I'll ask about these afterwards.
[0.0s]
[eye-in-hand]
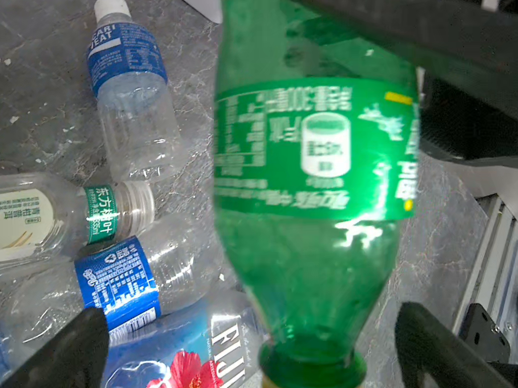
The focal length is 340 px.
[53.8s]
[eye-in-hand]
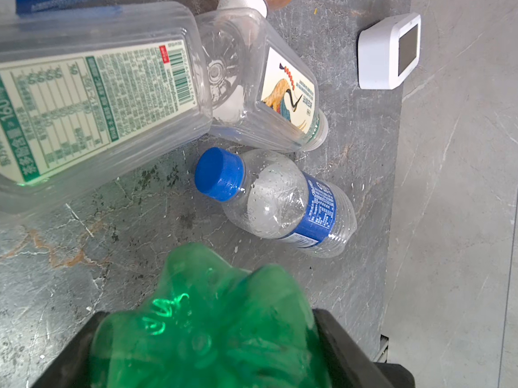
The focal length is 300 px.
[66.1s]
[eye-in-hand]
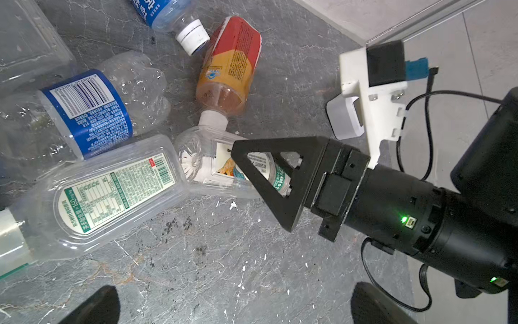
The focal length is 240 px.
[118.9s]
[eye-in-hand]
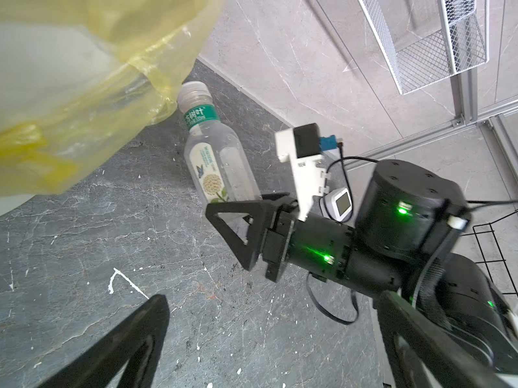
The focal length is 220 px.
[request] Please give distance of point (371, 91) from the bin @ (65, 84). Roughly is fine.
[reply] 65 cm or so.
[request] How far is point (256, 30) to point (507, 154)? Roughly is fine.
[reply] They're about 76 cm apart.
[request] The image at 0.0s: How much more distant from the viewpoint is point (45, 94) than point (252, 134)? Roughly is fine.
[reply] 20 cm behind.
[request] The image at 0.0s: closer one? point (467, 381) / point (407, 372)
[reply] Point (467, 381), it seems.
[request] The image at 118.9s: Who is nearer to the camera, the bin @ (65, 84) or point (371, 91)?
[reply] The bin @ (65, 84) is the nearer one.
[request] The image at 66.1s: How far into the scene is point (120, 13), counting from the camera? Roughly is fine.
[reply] Estimated at 24 cm.
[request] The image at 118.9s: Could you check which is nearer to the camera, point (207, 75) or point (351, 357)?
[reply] That's point (207, 75).
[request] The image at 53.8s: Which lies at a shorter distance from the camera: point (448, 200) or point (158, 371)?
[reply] Point (158, 371) is nearer the lens.
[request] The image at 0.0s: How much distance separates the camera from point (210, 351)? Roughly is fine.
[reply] The depth is 24 cm.
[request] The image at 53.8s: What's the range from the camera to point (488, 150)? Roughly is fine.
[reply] Around 62 cm.
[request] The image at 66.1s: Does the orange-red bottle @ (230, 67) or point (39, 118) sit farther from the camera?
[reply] I think the orange-red bottle @ (230, 67).
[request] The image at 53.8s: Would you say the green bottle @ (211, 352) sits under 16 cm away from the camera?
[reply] Yes.
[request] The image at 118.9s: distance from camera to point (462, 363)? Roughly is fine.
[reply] About 5 cm.
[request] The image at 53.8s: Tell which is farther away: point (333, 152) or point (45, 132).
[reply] That would be point (333, 152).
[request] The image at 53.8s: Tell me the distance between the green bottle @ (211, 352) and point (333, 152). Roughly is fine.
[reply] Roughly 35 cm in a straight line.
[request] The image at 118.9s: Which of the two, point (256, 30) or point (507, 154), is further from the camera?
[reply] That would be point (507, 154).
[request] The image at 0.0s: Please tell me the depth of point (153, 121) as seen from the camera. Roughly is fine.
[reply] Roughly 27 cm from the viewpoint.
